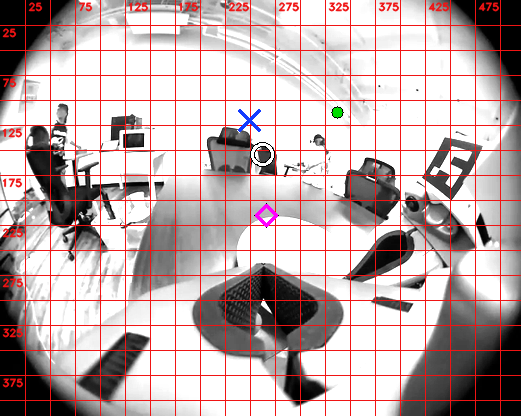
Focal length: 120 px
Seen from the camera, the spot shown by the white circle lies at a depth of 3.05 m.
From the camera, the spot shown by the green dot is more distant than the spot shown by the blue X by 1.36 m.
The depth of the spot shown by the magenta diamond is 0.39 m.
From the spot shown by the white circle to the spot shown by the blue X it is 0.92 m.
